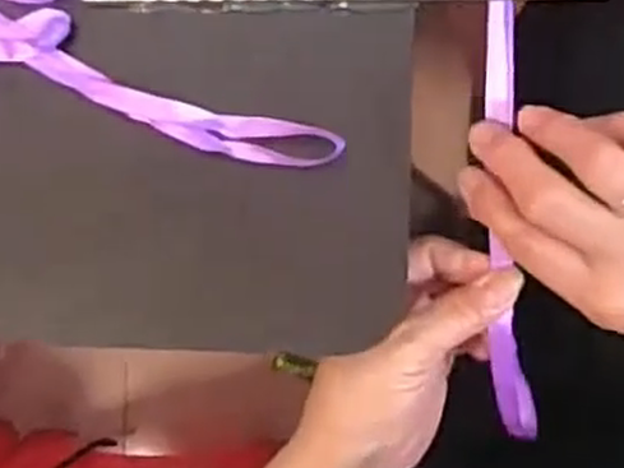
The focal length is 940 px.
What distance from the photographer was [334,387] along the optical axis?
0.41 metres

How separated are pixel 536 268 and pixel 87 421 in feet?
3.06

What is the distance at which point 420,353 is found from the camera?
0.40m

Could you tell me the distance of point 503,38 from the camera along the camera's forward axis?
405 millimetres

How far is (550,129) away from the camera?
0.38 meters

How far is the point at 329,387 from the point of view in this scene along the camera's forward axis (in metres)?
0.42

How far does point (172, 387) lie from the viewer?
47.69 inches

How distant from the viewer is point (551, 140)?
378 mm

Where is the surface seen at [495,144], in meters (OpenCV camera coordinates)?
(0.079, -0.038, 0.399)

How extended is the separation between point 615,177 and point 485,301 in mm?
78

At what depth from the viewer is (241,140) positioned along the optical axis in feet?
1.33

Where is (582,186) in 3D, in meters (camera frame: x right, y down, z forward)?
(0.108, -0.019, 0.373)

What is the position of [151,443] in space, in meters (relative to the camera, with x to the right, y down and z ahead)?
(-0.209, 0.273, 1.228)

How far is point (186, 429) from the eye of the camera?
1221mm
